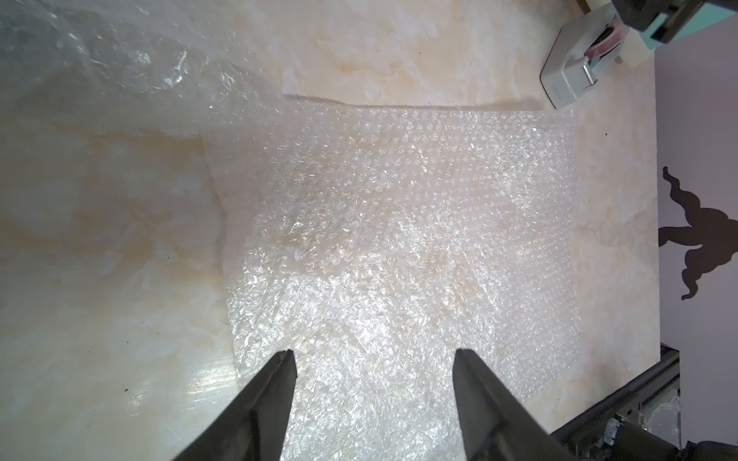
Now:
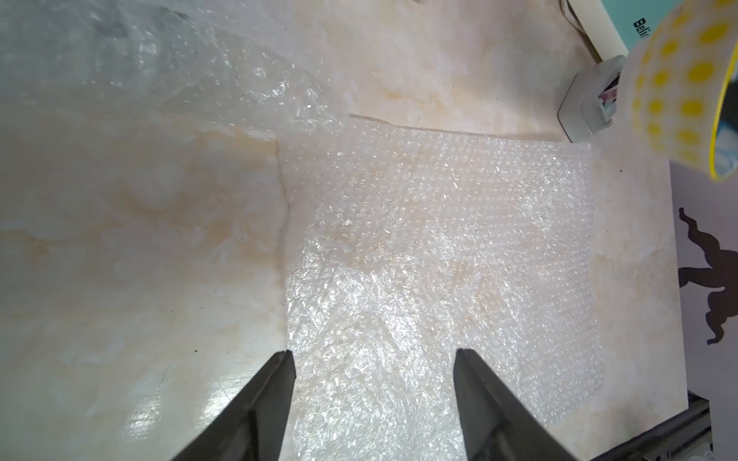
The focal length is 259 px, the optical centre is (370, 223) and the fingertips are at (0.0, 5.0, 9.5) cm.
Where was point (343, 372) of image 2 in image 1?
[304, 386]
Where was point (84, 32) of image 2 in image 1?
out of view
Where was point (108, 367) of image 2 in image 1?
[16, 424]
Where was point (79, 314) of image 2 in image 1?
out of view
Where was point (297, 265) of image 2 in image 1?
[238, 282]
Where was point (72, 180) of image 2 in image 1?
out of view
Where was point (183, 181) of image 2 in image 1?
[81, 198]
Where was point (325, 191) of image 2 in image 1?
[266, 194]
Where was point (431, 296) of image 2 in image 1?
[401, 293]
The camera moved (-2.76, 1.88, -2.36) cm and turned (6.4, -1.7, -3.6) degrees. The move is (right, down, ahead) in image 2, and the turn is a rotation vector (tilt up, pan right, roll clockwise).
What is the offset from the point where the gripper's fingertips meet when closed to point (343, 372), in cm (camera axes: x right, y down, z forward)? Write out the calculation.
In image 1: (304, 386)
Lens distortion: small
Corrected for the turn = (304, 386) rotated by (-6.4, 1.7, 3.6) degrees = (295, 423)
Disparity in y = 423 - 372 = 51 px
Pixels from centre = 423 - 223 = 200 px
Depth = (focal length · move down - pixels from centre · move ahead) / disparity = (259 · 1.88 - 200 · (-2.36)) / 51 = (486.92 - (-472)) / 51 = 958.92 / 51 = 18.8 cm
Right of the camera ≈ -1.9 cm
Down from the camera ≈ 10.1 cm
Offset = (right, down, depth) - fingertips = (-1.9, 10.1, 18.8) - (0.0, 5.0, 9.5) = (-1.9, 5.1, 9.3) cm
Between the fingers? no
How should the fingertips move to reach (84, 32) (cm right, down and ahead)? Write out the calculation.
In image 1: out of view, so can't triangulate
Depth by eye ≈ 9.1 cm
Right of the camera ≈ -10.1 cm
Down from the camera ≈ -6.3 cm
Offset = (right, down, depth) - fingertips = (-10.1, -6.3, 9.1) - (0.0, 5.0, 9.5) = (-10.1, -11.3, -0.4) cm
Between the fingers? no
